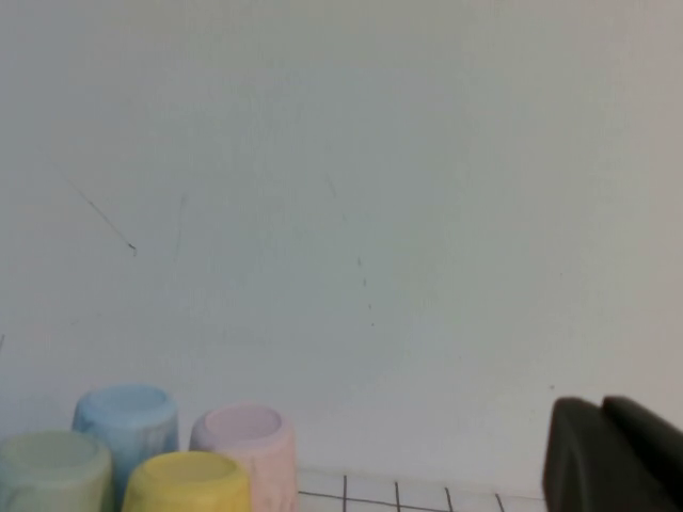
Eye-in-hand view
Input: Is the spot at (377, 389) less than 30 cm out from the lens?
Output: No
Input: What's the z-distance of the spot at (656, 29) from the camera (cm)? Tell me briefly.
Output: That's 52.0 cm.
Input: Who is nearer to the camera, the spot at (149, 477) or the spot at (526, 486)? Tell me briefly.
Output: The nearer one is the spot at (149, 477).
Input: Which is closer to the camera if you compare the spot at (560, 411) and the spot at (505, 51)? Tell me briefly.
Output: Looks like the spot at (560, 411).
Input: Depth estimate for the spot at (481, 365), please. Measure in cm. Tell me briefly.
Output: Looks like 59.7 cm.
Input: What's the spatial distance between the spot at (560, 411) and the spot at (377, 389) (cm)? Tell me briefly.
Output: About 50.6 cm, straight-line.
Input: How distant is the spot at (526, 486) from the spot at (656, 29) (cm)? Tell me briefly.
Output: Around 41.9 cm.
